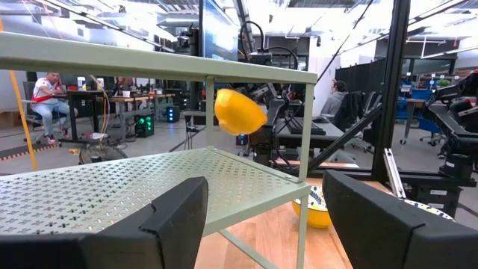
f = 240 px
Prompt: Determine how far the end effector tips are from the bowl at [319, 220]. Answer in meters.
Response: 0.403 meters away.

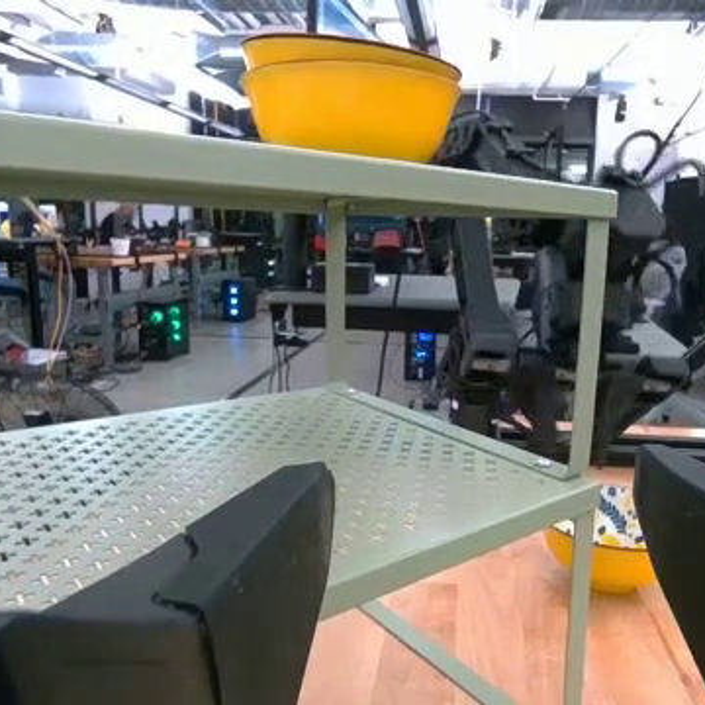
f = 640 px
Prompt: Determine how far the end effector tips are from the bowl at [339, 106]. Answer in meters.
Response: 0.250 meters away.

